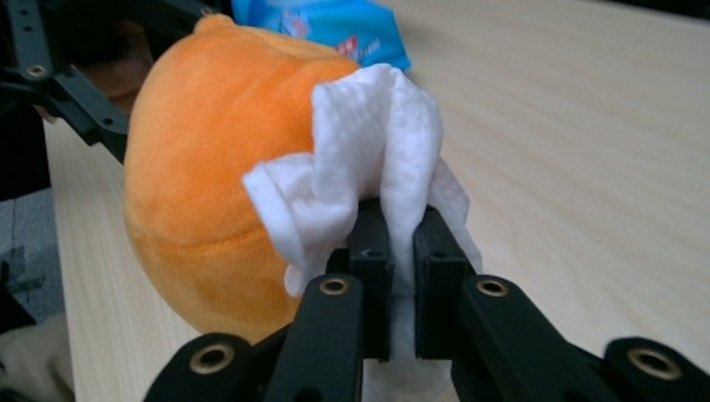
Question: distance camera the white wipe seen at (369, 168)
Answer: Roughly 94 mm.

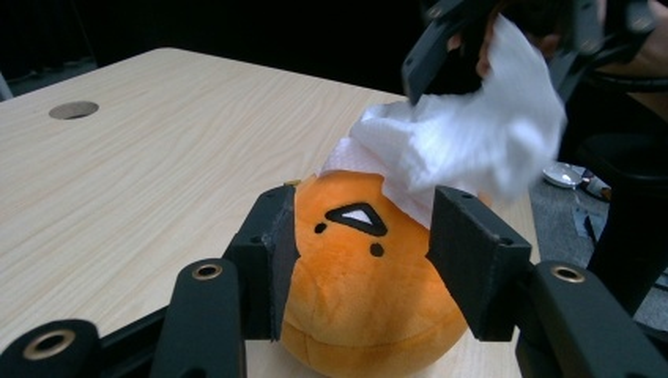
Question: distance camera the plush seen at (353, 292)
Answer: Roughly 146 mm.

